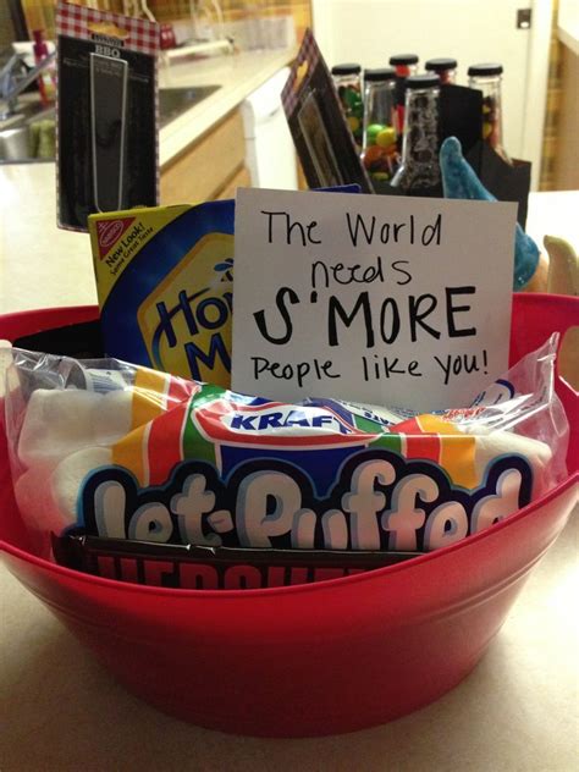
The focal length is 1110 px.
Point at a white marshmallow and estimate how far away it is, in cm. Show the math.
Location: (58, 424)
Opposite edges: (18, 455), (97, 393)
Size in the image = sqrt((97 - 18)^2 + (455 - 393)^2) = 100 px
Actual size ≈ 5.1 cm
Depth = focal length * actual size / size in the image = 1110 * 5.1 / 100 = 56.6 cm
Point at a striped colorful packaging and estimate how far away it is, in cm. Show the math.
Location: (302, 473)
Opposite edges: (97, 469), (536, 480)
Size in the image = sqrt((536 - 97)^2 + (480 - 469)^2) = 439 px
Actual size ≈ 21.8 cm
Depth = focal length * actual size / size in the image = 1110 * 21.8 / 439 = 55.1 cm
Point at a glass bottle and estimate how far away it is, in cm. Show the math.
Location: (420, 138)
Opposite edges: (417, 194), (424, 75)
Size in the image = sqrt((424 - 417)^2 + (194 - 75)^2) = 119 px
Actual size ≈ 10.5 cm
Depth = focal length * actual size / size in the image = 1110 * 10.5 / 119 = 97.9 cm
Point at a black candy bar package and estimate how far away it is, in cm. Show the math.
Location: (210, 562)
Opposite edges: (56, 558), (415, 555)
Size in the image = sqrt((415 - 56)^2 + (558 - 555)^2) = 359 px
Actual size ≈ 17.6 cm
Depth = focal length * actual size / size in the image = 1110 * 17.6 / 359 = 54.4 cm
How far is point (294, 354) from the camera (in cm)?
65.8
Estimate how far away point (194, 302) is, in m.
0.665
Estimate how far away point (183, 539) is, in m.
0.561
